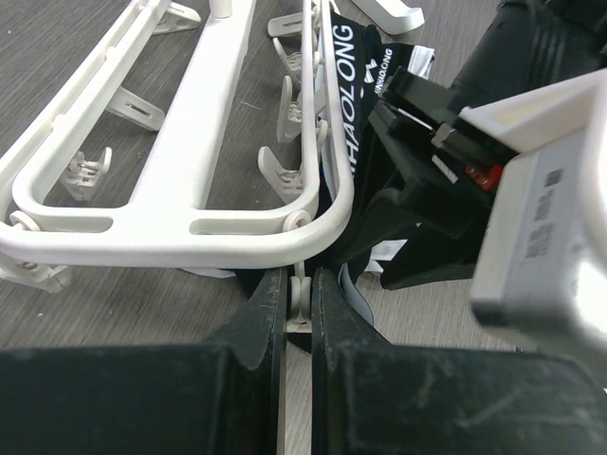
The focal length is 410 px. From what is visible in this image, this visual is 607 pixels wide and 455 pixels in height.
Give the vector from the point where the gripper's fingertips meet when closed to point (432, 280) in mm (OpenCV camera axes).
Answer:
(65, 7, 49)

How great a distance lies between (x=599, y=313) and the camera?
0.062 metres

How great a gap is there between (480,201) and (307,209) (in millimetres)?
54

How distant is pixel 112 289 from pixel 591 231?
235mm

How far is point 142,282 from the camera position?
9.61 inches

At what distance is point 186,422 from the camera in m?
0.030

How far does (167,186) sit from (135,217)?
0.69 inches

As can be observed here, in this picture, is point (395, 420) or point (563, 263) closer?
point (395, 420)

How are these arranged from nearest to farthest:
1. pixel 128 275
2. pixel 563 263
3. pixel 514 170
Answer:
pixel 563 263 < pixel 514 170 < pixel 128 275

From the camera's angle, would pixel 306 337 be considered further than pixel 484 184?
No

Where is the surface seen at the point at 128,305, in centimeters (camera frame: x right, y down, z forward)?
(-10.2, 4.5, 23.6)

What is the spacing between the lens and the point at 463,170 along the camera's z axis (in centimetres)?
12.4

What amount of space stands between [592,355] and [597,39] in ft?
0.343

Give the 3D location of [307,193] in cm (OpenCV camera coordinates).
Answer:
(0.1, -1.2, 14.2)

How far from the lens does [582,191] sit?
71 mm

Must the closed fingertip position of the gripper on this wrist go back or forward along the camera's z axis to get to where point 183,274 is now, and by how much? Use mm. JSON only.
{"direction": "forward", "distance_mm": 105}

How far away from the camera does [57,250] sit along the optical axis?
0.126 metres

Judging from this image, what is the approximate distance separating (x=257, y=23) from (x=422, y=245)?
272 mm

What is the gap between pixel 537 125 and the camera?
91 millimetres

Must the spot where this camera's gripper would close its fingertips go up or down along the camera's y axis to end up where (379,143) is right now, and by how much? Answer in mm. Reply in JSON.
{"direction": "up", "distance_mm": 57}

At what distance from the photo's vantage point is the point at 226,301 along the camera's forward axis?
255 millimetres

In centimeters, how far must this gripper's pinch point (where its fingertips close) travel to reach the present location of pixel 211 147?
6.2

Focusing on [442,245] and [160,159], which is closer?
[160,159]

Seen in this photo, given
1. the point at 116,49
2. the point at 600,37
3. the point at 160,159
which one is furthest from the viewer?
the point at 116,49

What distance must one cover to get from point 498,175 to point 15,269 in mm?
160

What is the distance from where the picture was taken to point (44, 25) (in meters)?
0.295

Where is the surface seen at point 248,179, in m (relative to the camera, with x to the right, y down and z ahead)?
(-0.040, -0.035, 0.297)
